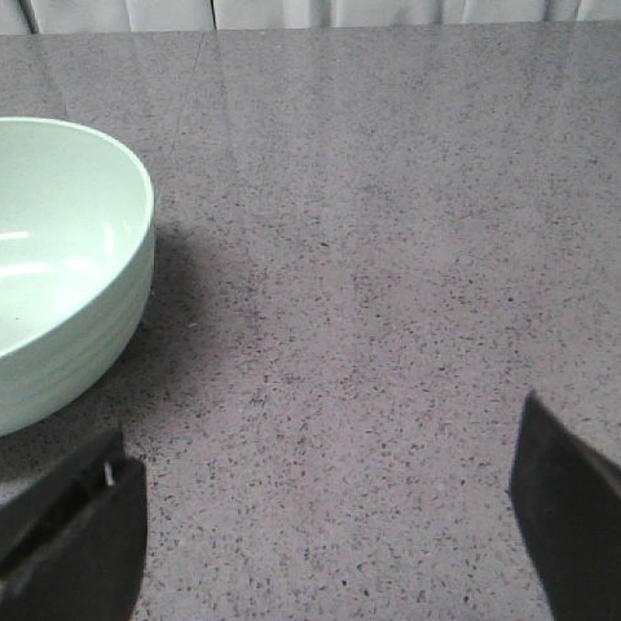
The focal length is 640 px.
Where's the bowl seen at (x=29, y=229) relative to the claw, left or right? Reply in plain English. Left, no doubt.
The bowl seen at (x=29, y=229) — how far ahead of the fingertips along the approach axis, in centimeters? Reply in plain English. The bowl seen at (x=29, y=229) is 28.5 cm ahead.
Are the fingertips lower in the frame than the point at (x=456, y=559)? No.
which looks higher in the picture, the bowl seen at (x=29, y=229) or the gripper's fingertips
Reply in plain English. The bowl seen at (x=29, y=229) is higher in the picture.
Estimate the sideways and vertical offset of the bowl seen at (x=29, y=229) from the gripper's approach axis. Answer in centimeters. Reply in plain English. Move the gripper 17.9 cm left and 3.0 cm down.
